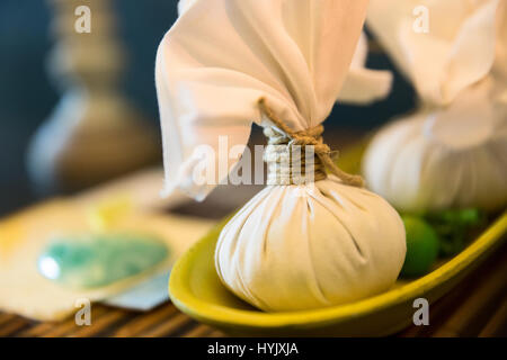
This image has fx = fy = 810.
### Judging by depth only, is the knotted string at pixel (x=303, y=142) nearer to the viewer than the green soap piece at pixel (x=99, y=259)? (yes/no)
yes

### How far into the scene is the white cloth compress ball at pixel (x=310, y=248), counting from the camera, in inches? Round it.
The camera is 15 in from the white cloth compress ball at pixel (x=310, y=248).

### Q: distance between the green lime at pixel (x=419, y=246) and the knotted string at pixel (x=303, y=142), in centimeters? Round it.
approx 10 cm

